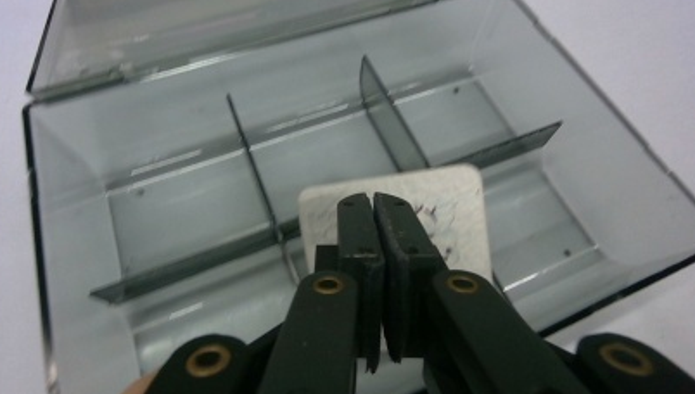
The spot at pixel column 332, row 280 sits 0.069 m from the camera.
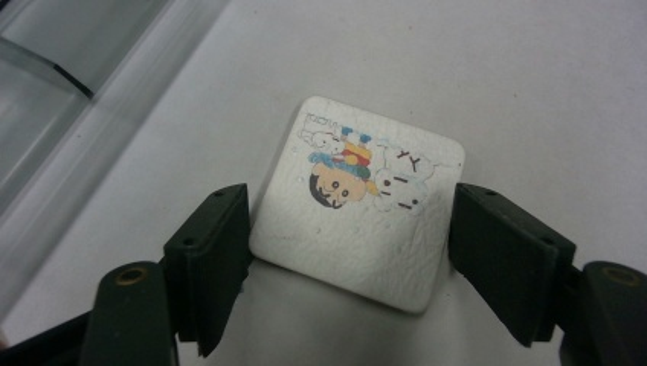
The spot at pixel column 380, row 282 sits 0.103 m from the camera.
